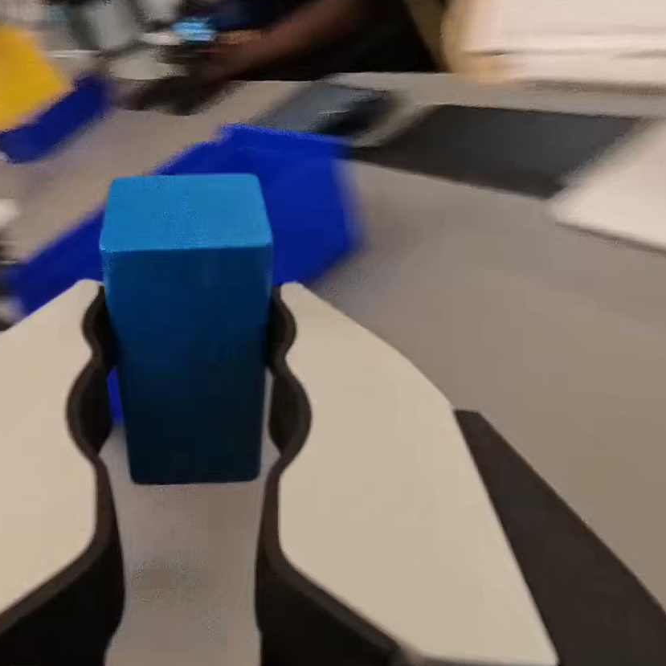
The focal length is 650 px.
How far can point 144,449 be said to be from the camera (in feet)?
0.410

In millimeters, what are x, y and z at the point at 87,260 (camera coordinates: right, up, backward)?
(-259, 76, -630)

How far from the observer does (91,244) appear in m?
0.627

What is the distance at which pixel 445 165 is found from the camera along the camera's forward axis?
65.4 centimetres

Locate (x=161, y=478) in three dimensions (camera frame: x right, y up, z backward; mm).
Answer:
(-37, -30, -130)

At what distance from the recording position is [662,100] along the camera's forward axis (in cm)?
60.7

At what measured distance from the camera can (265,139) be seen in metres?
0.620

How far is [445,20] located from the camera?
157.7 centimetres

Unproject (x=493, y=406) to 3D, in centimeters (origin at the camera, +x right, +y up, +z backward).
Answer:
(8.4, -4.3, -40.5)

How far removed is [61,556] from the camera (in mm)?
66

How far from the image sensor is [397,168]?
2.247 feet

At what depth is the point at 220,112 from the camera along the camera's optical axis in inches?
45.61
